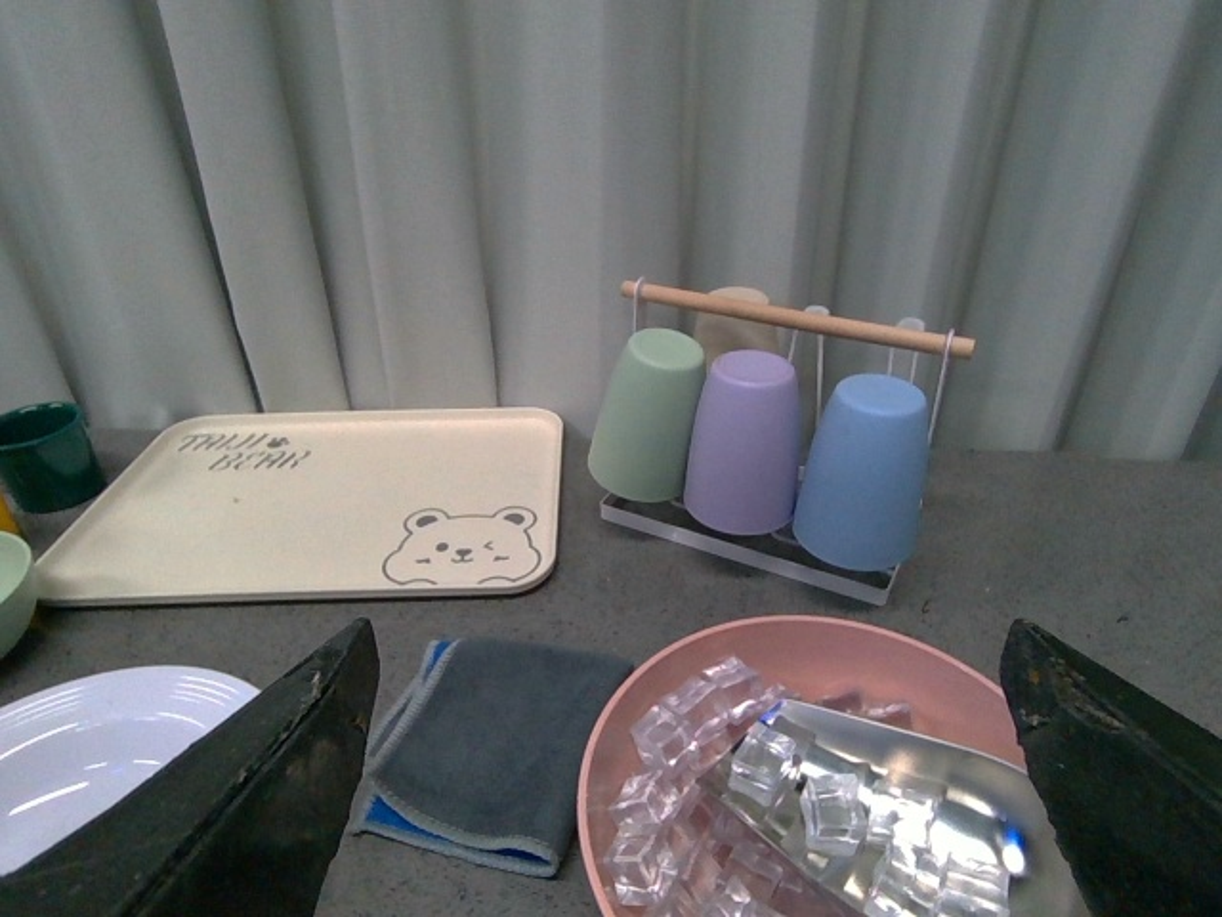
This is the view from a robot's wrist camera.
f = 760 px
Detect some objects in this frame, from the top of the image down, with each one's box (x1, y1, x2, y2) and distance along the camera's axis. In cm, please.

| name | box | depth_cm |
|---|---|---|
| cup drying rack | [600, 277, 976, 606] | 55.4 |
| green cup | [588, 329, 705, 502] | 52.2 |
| purple cup | [684, 350, 802, 535] | 48.6 |
| blue cup | [792, 374, 930, 571] | 45.7 |
| green cup | [0, 401, 105, 514] | 62.0 |
| cream bear tray | [38, 409, 561, 606] | 63.5 |
| light green bowl | [0, 531, 36, 657] | 48.3 |
| pink round bowl | [579, 615, 1025, 917] | 37.4 |
| dark gray cloth | [351, 638, 632, 877] | 40.3 |
| clear ice cube | [701, 655, 766, 724] | 35.5 |
| white plate | [0, 667, 258, 875] | 40.7 |
| clear ice cube | [661, 676, 729, 741] | 34.8 |
| clear ice cube | [630, 705, 695, 774] | 33.7 |
| clear ice cube | [727, 724, 798, 810] | 31.8 |
| clear ice cube | [609, 772, 684, 835] | 32.2 |
| clear ice cube | [800, 774, 867, 856] | 30.0 |
| clear ice cube | [867, 778, 939, 848] | 29.5 |
| clear ice cube | [605, 835, 678, 906] | 30.0 |

